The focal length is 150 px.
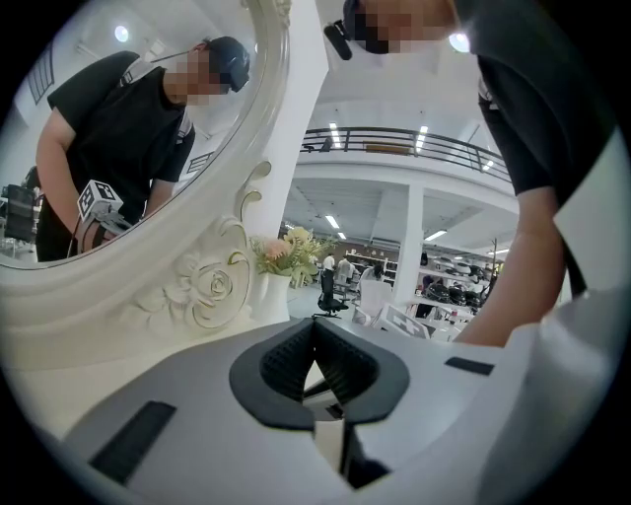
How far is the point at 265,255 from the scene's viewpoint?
30.8cm

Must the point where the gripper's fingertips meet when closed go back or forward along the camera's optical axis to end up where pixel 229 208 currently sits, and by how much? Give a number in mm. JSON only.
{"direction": "forward", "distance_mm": 95}

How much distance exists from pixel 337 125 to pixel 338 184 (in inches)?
91.30

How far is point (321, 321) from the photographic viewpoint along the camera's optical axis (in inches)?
3.81

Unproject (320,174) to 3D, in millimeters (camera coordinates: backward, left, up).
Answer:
(-2261, -103, 1230)

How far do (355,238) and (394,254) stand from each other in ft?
4.275

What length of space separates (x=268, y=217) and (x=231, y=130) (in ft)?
0.668

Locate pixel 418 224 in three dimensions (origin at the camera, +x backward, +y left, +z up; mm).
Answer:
(-1728, -1380, 336)

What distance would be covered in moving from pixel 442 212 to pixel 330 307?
299.1 cm

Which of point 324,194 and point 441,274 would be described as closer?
point 441,274

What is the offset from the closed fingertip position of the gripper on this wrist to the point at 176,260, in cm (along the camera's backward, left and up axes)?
(-3.4, 17.7, 4.0)

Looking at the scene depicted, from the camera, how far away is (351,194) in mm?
2858

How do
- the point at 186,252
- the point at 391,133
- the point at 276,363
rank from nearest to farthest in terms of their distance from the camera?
the point at 276,363 → the point at 186,252 → the point at 391,133

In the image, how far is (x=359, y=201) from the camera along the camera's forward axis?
10.012 ft

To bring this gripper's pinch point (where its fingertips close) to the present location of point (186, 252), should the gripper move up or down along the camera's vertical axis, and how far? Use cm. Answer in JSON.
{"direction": "up", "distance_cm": 5.0}

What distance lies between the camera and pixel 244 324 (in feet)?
0.925

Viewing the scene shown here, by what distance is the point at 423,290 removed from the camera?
6.104ft

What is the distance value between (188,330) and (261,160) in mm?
299

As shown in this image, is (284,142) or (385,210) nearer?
(284,142)

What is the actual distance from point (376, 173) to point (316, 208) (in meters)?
2.011

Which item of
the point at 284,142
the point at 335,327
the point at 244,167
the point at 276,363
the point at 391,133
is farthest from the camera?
the point at 391,133

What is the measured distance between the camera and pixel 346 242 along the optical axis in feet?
14.780

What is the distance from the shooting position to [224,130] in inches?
7.46

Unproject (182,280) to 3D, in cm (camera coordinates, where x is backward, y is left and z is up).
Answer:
(-15.5, 17.3, -4.1)

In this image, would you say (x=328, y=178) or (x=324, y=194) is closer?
(x=328, y=178)

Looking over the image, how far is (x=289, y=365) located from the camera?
3.00 inches

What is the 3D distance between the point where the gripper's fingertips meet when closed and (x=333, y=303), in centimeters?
279.7
